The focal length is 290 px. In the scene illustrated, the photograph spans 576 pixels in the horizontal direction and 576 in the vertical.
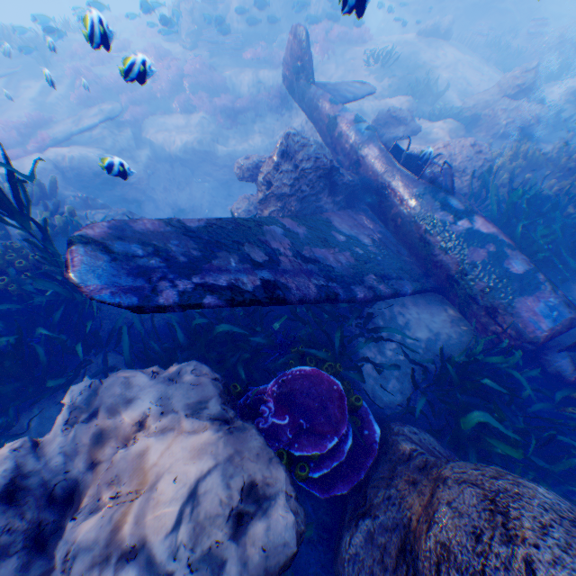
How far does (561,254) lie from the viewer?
6.36 meters

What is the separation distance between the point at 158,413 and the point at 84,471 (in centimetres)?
86

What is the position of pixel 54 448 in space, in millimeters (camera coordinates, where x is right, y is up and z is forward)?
(-2390, -1644, 2947)

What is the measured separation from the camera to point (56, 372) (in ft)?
14.9

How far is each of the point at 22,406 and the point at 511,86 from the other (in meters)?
17.7

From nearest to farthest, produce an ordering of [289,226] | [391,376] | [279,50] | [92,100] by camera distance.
[391,376] < [289,226] < [92,100] < [279,50]

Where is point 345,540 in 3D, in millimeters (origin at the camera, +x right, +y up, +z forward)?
(589, -2604, 2971)

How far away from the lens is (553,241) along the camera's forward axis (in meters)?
6.71

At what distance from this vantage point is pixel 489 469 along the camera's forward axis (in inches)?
106

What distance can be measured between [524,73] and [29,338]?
57.1ft

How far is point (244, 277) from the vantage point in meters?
3.76

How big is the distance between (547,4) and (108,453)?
134ft

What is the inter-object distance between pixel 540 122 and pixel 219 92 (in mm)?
15072

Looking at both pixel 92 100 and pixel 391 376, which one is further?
pixel 92 100

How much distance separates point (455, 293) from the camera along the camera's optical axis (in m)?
5.49

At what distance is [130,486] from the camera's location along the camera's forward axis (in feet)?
7.91

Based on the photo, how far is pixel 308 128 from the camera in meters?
12.4

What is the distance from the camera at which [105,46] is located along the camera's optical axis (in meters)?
3.76

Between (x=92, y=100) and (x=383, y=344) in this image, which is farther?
(x=92, y=100)

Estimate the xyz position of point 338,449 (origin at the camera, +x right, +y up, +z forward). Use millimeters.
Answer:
(624, -1983, 3535)

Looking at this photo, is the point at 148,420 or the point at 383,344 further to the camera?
the point at 383,344

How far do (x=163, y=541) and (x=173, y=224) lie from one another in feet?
11.5

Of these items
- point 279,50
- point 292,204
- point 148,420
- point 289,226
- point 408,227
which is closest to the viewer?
point 148,420
